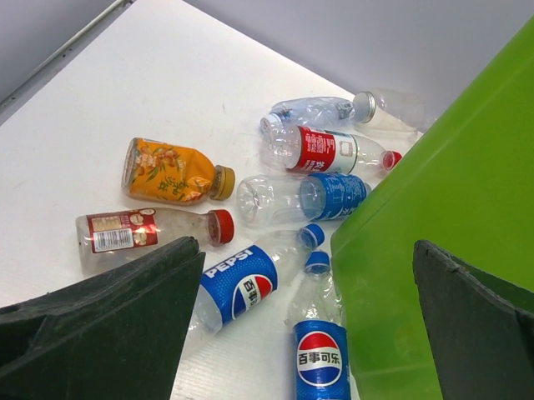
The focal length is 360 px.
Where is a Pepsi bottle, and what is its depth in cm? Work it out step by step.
Location: (242, 279)
Edge pixels: (229, 257), (260, 300)
Span in pixels = √((260 − 229)² + (300 − 257)²) = 53 px
Real span ≈ 5.4 cm
Depth = focal length × real span / span in pixels = 360 × 5.4 / 53 = 36.7 cm
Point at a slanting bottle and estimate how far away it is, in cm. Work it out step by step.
Location: (119, 235)
Edge pixels: (79, 245), (234, 226)
Span in pixels = √((234 − 79)² + (245 − 226)²) = 156 px
Real span ≈ 14.8 cm
Depth = focal length × real span / span in pixels = 360 × 14.8 / 156 = 34.2 cm
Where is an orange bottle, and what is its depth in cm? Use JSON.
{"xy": [170, 174], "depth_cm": 38.6}
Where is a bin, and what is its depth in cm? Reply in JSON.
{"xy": [529, 185], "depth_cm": 23.4}
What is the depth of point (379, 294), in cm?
38.6
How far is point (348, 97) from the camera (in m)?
0.685
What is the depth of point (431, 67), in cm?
63.3
